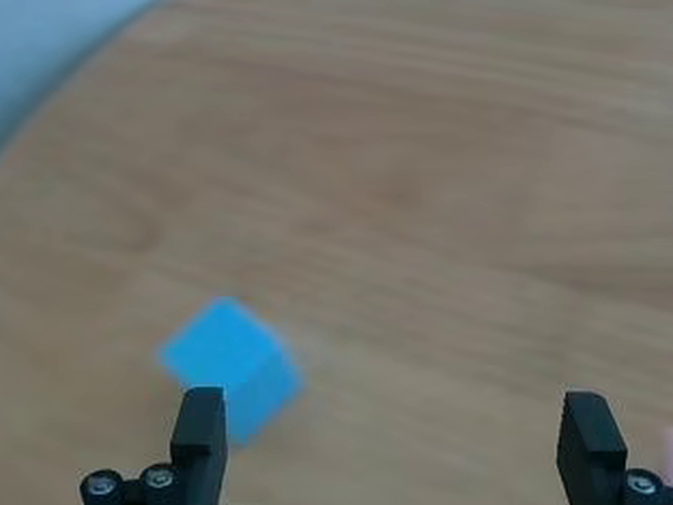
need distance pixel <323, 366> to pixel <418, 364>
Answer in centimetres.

Looks like 3.3 centimetres.

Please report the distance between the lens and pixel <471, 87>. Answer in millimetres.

Roughly 366 millimetres.

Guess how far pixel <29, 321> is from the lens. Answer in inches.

Its depth is about 13.4 inches.

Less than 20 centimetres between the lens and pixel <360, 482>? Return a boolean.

False

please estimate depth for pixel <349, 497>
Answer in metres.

The depth is 0.269 metres.

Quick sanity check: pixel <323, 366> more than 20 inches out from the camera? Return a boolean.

False

